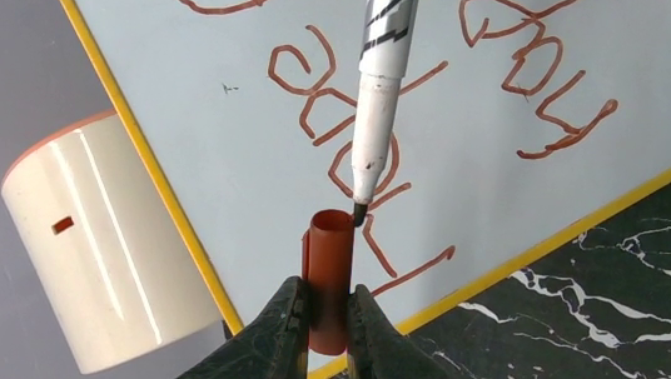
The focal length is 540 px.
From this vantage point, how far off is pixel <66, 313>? about 40.2 centimeters
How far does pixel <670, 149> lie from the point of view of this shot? about 25.7 centimeters
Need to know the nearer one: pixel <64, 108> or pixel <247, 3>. pixel <247, 3>
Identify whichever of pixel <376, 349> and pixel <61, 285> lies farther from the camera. pixel <61, 285>
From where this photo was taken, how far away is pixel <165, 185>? about 24.3 centimeters
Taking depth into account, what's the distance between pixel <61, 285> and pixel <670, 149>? about 39.8 centimeters
